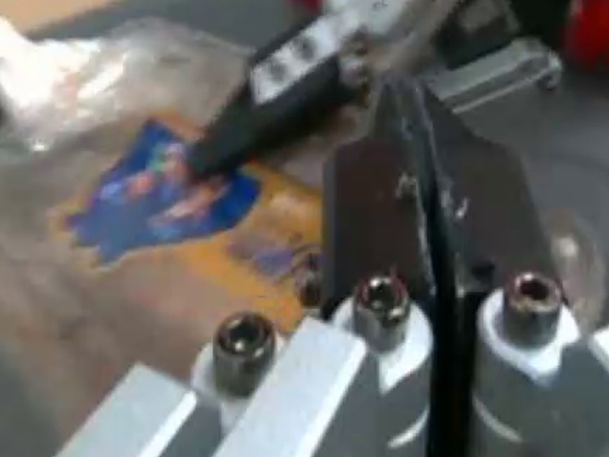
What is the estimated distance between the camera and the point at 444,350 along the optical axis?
0.343 feet

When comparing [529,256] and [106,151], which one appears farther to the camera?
[106,151]

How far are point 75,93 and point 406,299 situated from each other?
0.855 ft

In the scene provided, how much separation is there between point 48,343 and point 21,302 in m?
0.019

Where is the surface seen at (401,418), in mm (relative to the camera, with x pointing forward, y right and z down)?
(92, 13, 19)

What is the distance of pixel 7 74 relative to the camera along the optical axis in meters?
0.310

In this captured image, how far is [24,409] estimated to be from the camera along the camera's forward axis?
21.6 cm

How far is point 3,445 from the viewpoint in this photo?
207mm

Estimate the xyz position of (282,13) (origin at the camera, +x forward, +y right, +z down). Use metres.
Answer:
(0.445, -0.014, -0.107)

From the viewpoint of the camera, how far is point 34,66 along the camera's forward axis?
1.039 feet

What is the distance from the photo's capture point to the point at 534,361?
0.290 ft

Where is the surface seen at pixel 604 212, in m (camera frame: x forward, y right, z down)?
(0.265, 0.119, -0.005)

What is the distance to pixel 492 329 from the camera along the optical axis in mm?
92

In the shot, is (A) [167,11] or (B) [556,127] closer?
(B) [556,127]

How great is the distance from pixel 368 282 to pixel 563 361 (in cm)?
2.7

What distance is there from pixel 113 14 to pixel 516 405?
0.419 meters

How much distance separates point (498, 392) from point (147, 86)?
0.835 feet

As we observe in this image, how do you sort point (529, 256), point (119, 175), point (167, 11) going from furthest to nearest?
point (167, 11)
point (119, 175)
point (529, 256)

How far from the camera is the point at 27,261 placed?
24.3 centimetres

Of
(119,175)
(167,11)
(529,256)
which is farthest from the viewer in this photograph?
(167,11)

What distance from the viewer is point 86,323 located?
22.1 centimetres

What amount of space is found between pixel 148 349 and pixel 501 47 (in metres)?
0.124
